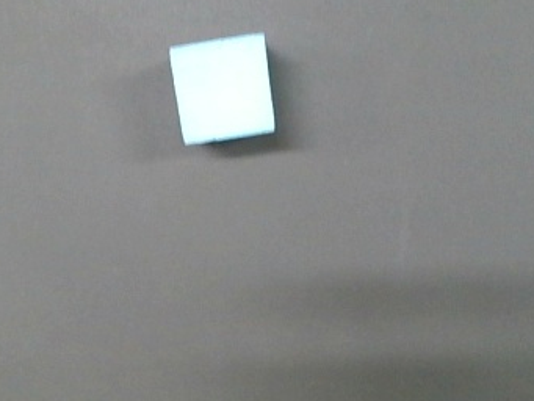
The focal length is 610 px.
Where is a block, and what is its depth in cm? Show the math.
Location: (220, 74)
Edges: (216, 40), (230, 138)
Span in the image = √((230 - 216)² + (138 - 40)²) = 99 px
Real span ≈ 6.0 cm
Depth = focal length × real span / span in the image = 610 × 6.0 / 99 = 37.0 cm
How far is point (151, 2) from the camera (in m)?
0.424
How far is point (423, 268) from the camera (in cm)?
46.0
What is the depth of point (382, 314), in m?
0.471
